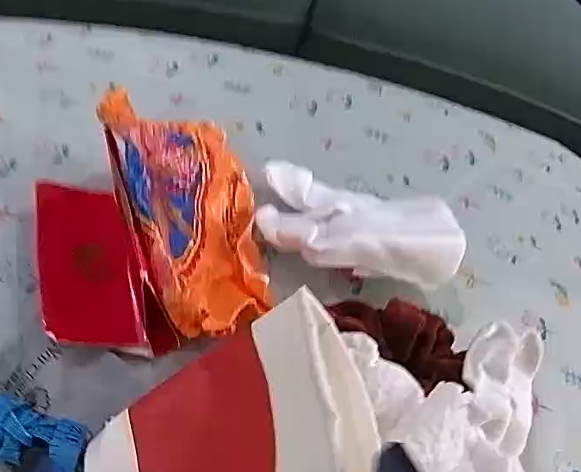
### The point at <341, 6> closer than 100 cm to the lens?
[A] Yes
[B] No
A

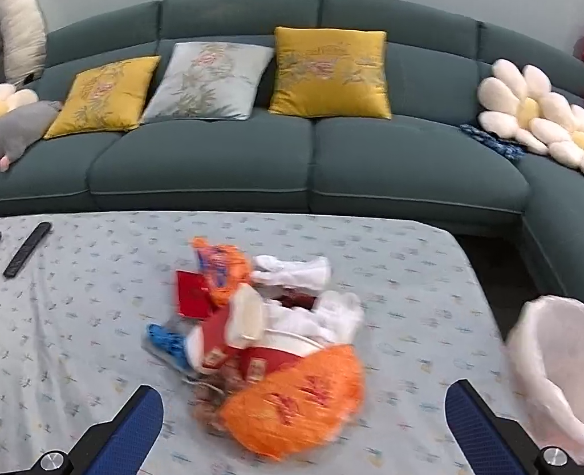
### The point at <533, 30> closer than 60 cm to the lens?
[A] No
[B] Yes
A

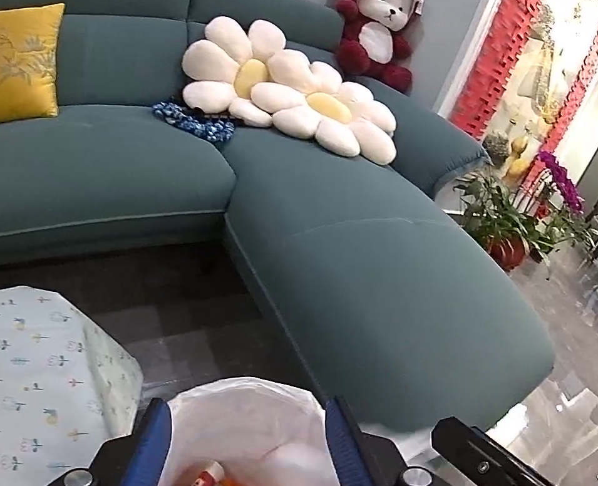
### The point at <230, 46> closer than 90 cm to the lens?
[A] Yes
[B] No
B

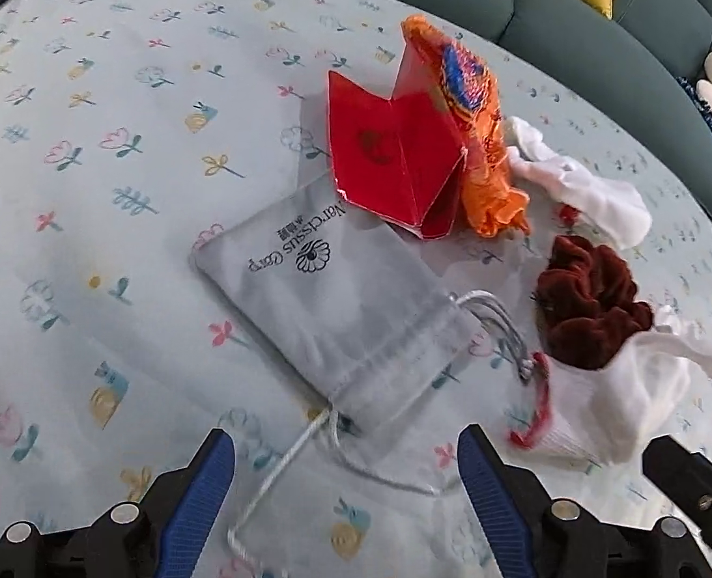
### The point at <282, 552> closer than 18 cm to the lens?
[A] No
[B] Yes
B

